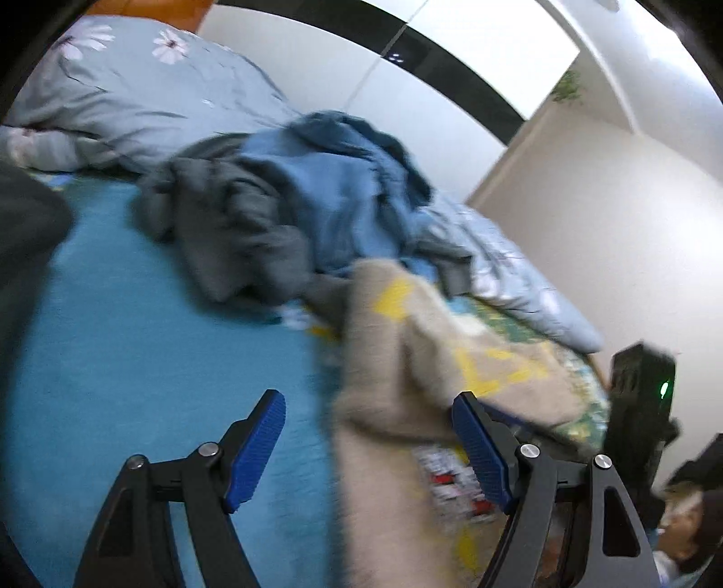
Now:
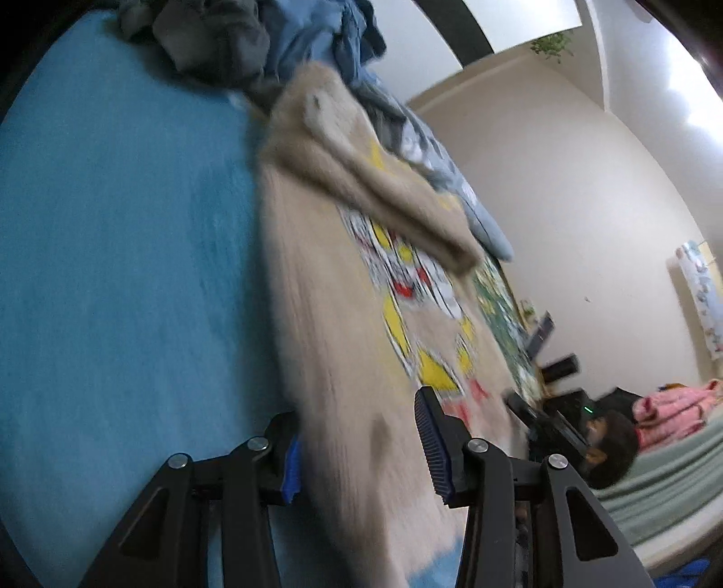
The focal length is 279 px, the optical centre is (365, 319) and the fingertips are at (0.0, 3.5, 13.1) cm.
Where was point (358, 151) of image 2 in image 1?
[443, 383]
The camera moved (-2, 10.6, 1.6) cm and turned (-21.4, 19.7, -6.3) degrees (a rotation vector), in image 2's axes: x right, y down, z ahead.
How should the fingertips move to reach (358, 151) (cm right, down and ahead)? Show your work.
Match in image 1: (443, 383)
Lens distortion: too large to triangulate
Estimated depth ≈ 18.9 cm
Right of the camera ≈ -0.6 cm
Down from the camera ≈ -13.1 cm
Offset = (right, down, depth) − fingertips = (-0.6, -13.1, 18.9) − (0.0, 3.5, 13.1) = (-0.6, -16.6, 5.8) cm
If I closed now, would that point be between the fingertips? no
